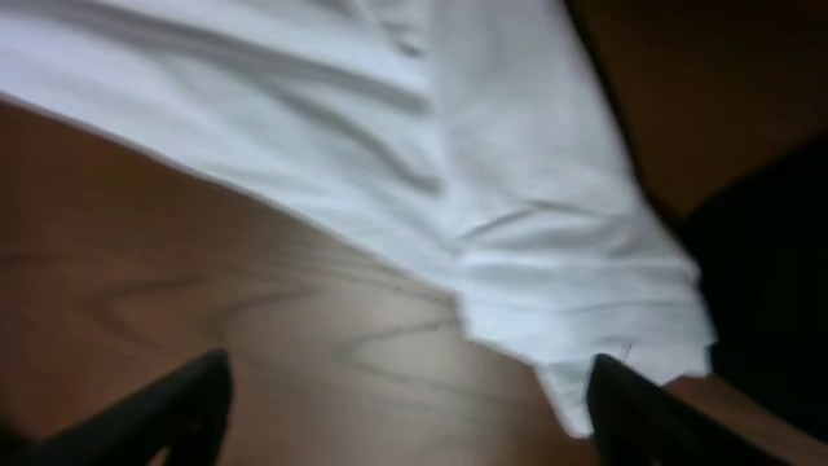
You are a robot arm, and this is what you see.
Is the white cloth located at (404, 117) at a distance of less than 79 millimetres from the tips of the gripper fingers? no
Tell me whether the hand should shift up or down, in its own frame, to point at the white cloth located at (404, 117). up
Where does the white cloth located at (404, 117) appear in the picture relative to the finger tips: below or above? above
